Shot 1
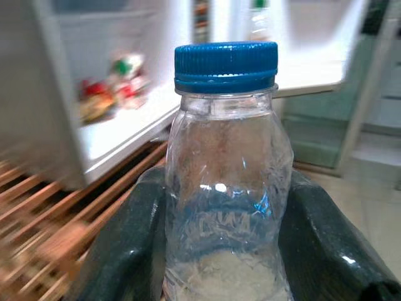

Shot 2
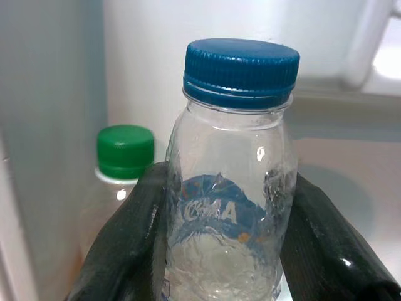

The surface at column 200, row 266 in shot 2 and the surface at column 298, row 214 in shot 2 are 3.3 centimetres apart.
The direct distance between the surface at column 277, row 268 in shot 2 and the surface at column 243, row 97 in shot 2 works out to 5.5 centimetres.
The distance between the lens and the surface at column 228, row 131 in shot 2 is 6.7 centimetres.
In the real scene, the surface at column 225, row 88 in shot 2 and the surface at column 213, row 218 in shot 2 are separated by 3.4 centimetres, point to point.
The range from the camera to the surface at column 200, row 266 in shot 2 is 7.7 centimetres.
